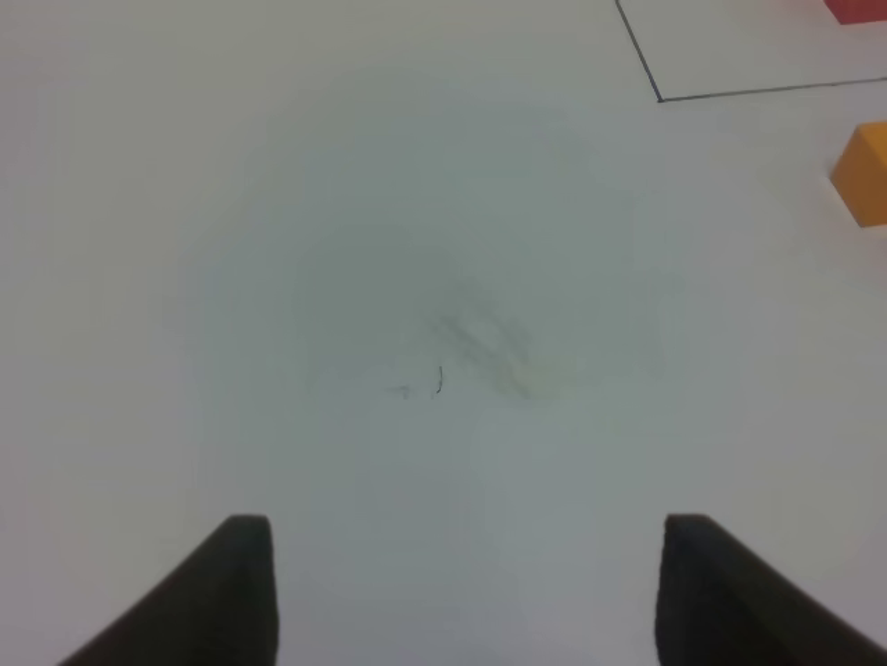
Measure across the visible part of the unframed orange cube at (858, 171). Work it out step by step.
Real span ≈ 4.8 cm
Endpoints: (858, 125), (858, 224)
Apparent span = 224 - 125 = 99 px
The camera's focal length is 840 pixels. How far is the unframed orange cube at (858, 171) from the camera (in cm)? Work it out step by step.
Depth = focal length * real span / apparent span = 840 * 4.8 / 99 = 40.7 cm
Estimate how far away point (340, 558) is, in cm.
33.8
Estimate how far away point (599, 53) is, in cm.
51.2
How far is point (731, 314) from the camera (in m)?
0.401
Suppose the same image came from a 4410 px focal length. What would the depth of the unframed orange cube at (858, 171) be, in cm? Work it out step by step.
Depth = focal length * real span / apparent span = 4410 * 4.8 / 99 = 213.8 cm
